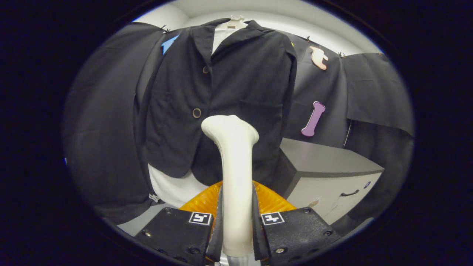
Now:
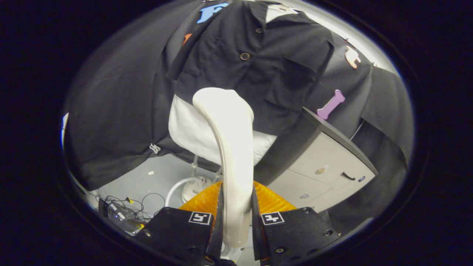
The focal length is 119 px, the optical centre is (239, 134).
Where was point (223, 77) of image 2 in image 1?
[182, 142]
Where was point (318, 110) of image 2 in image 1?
[302, 130]
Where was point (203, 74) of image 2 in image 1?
[163, 141]
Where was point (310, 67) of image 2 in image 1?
[272, 104]
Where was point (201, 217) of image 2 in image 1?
on the gripper
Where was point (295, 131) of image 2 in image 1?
[277, 177]
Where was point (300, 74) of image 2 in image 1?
[263, 115]
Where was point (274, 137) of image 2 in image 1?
hidden
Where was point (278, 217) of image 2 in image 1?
on the gripper
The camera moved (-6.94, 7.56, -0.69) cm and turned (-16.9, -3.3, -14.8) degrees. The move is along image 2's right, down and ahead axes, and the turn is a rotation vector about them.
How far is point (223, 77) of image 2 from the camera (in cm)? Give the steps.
In image 1: (182, 142)
Lens distortion: too large to triangulate
Depth by eye ≈ 25.8 cm
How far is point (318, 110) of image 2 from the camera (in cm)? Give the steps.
In image 1: (302, 130)
Lens distortion: too large to triangulate
Depth by eye ≈ 74.5 cm
